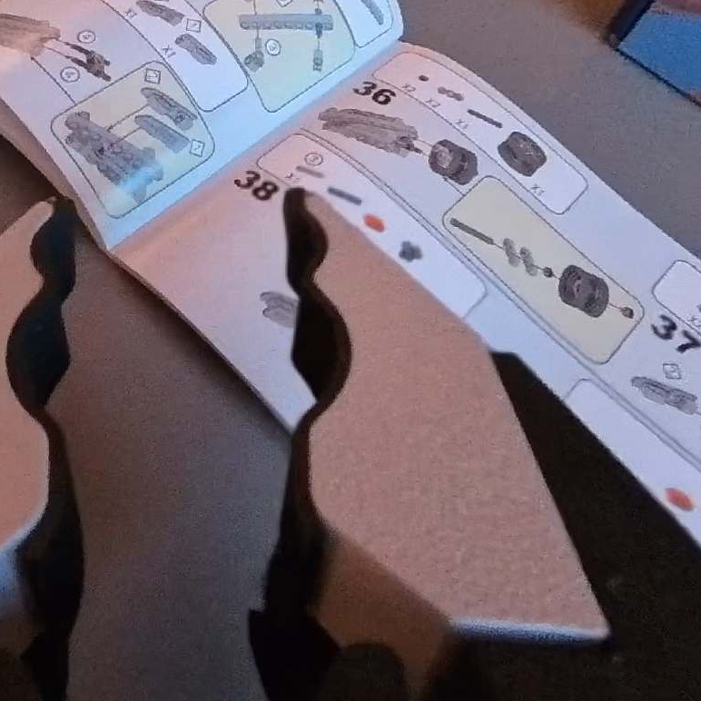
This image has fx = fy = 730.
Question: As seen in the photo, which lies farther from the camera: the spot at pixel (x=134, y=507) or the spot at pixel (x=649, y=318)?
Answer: The spot at pixel (x=649, y=318).

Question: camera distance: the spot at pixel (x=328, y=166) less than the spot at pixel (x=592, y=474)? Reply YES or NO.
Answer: NO.

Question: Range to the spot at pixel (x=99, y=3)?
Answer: Approx. 18.6 centimeters.

